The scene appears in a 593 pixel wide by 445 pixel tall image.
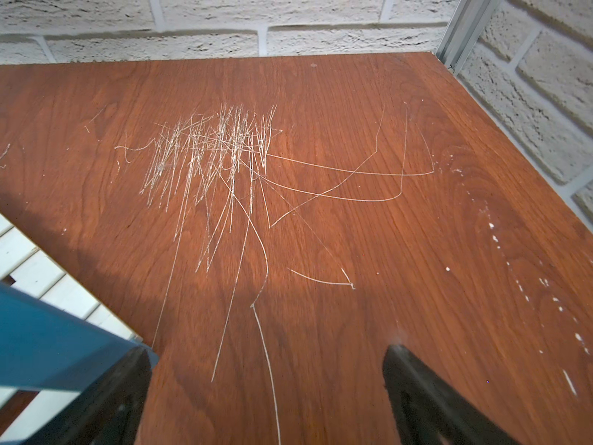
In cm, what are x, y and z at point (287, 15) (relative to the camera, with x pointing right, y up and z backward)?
(-1.5, 26.8, -34.3)

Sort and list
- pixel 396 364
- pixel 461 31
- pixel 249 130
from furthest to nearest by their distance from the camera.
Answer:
pixel 461 31, pixel 249 130, pixel 396 364

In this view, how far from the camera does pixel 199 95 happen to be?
0.286 metres

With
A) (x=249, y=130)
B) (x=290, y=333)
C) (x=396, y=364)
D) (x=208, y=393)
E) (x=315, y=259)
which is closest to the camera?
(x=396, y=364)

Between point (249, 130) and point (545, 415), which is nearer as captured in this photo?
point (545, 415)

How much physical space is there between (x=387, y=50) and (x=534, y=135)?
0.223 m

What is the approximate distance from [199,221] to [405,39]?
40.6cm

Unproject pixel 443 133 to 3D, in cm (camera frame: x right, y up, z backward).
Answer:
(15.1, 8.7, -27.9)

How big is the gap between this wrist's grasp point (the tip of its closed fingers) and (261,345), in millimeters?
58

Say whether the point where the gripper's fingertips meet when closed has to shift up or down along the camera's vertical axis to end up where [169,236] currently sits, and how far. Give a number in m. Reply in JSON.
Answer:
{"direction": "up", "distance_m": 0.039}

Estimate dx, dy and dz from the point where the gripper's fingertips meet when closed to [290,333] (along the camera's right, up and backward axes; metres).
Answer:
(0.006, -0.014, -0.059)

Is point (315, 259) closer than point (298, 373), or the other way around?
point (298, 373)

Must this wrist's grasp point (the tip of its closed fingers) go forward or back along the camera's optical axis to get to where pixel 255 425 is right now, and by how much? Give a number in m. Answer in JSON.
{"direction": "forward", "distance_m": 0.033}

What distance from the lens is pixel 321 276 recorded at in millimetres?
177

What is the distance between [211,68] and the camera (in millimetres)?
323

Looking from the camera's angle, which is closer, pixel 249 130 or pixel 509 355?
pixel 509 355

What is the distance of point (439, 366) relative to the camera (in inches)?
6.08

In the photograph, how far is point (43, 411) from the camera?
11.1 centimetres

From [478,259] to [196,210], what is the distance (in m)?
0.216

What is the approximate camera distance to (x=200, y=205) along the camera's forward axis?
0.654 feet

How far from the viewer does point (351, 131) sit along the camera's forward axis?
26.9 centimetres

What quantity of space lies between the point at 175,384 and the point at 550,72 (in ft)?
1.373

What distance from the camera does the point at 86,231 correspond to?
0.577ft

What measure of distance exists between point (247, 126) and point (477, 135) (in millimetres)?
240

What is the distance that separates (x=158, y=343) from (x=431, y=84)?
0.390 m

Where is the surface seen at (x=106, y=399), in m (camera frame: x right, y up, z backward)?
(-0.055, -0.047, -0.066)

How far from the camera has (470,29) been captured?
0.352 metres
